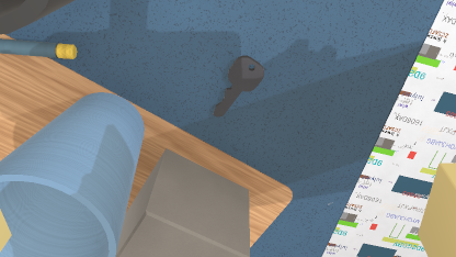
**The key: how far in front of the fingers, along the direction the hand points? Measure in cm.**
14.0 cm

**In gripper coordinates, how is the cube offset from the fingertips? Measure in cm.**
left by 2.8 cm, down by 9.6 cm, forward by 7.6 cm

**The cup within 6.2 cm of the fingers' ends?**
nope

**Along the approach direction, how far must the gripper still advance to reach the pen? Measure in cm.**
13.5 cm

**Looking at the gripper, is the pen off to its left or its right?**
left

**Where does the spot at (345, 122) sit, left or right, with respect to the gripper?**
right

